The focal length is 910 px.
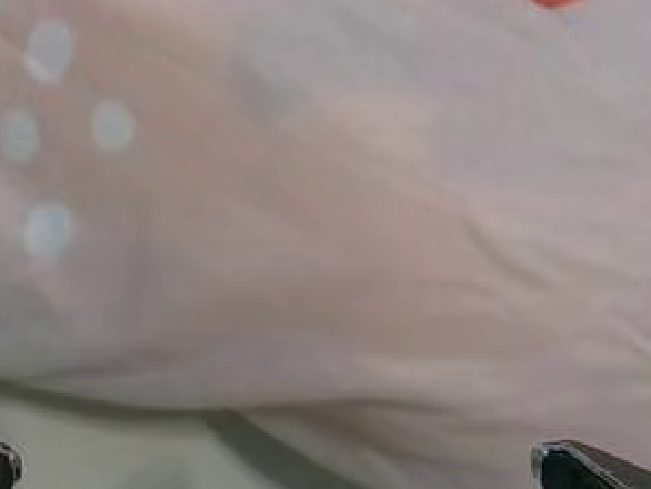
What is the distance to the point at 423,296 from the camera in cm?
17.8

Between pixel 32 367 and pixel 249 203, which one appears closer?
pixel 249 203

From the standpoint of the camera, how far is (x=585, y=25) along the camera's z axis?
176mm

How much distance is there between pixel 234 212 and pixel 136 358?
0.149 ft

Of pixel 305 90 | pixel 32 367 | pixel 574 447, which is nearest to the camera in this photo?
pixel 574 447

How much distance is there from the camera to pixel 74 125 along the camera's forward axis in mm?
189

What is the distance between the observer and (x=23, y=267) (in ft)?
0.66

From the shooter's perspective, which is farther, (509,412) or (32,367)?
(32,367)

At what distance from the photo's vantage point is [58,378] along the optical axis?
21.6 cm

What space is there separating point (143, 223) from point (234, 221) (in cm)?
2.1

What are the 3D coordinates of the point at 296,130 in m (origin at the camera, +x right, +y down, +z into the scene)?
(-0.006, -0.022, 0.177)

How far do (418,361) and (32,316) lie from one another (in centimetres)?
9.0

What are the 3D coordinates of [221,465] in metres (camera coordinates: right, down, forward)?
(-0.032, 0.067, 0.270)

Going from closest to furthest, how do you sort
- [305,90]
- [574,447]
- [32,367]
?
[574,447]
[305,90]
[32,367]

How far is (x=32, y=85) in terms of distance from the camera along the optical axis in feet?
0.62

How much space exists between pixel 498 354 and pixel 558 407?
0.02m

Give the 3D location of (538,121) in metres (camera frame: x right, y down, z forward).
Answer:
(0.039, -0.022, 0.175)

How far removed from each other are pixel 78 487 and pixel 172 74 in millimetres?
142

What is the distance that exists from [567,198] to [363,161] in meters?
0.04

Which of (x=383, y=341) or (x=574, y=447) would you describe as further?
(x=383, y=341)

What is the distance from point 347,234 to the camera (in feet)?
0.58

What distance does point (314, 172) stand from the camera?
17.7 cm

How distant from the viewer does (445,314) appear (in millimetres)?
178
